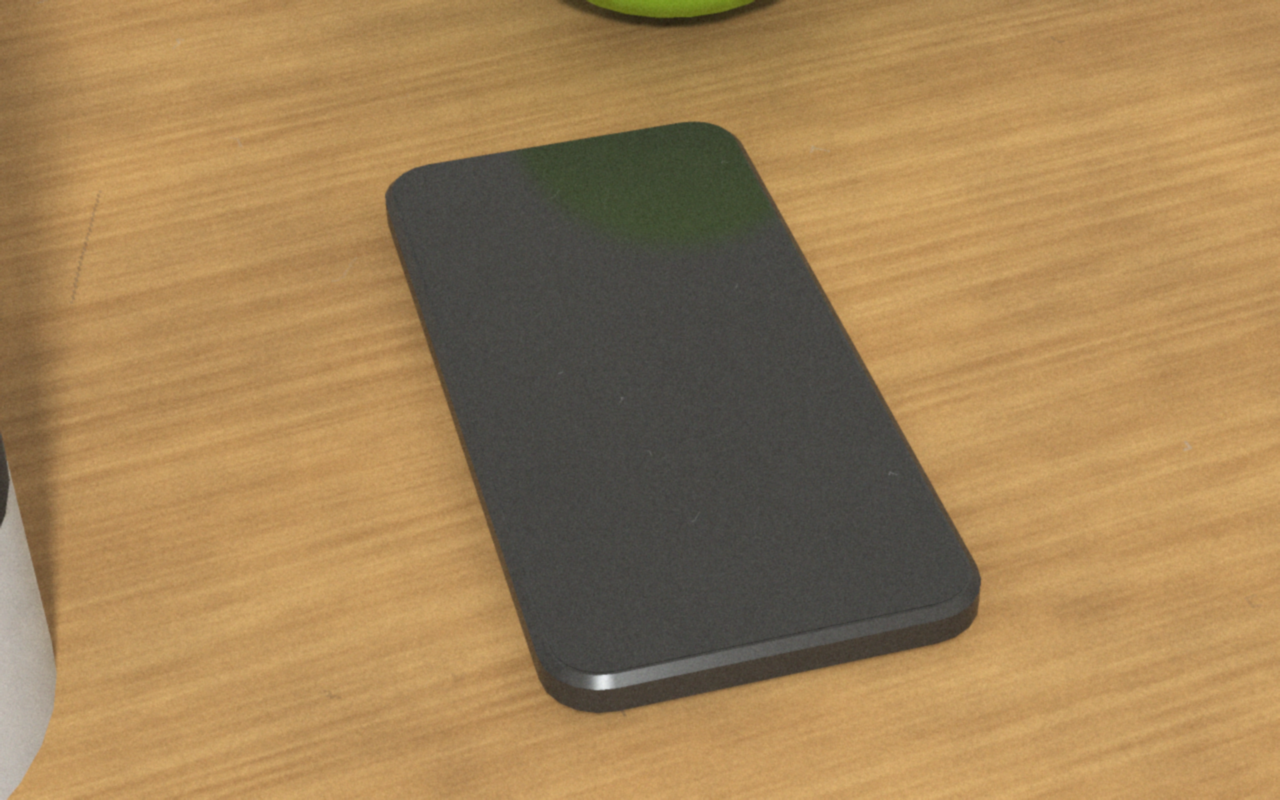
Query: The phone @ [669, 421] is less than 800 mm from camera, true?
Result: Yes
Query: I'd like the distance from the camera to the spot at [795, 589].
Result: Roughly 381 mm from the viewpoint.
Query: Is the spot at [366, 779] in excess of 800 mm from the lens?
Result: No
Query: in the picture how much farther away the spot at [247, 47] is than the spot at [861, 646]
Result: 153 mm more distance.
